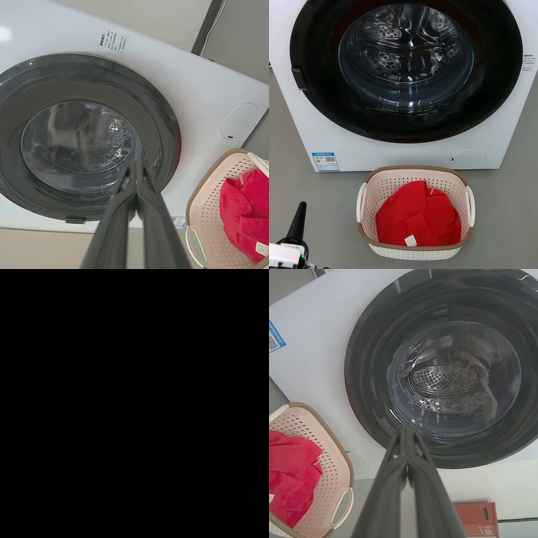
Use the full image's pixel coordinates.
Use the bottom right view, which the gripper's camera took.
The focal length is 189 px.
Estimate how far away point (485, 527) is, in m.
1.334
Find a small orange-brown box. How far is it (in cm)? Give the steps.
Position in the image: (476, 519)
Endpoints: (475, 502), (477, 537)
Span in the image = sqrt((477 - 475)^2 + (537 - 502)^2) = 35 px
Physical span ≈ 26.7 cm
Distance = focal length * physical span / span in the image = 189 * 26.7 / 35 = 144.2 cm
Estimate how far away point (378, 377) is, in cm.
43.9
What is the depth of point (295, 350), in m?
0.441
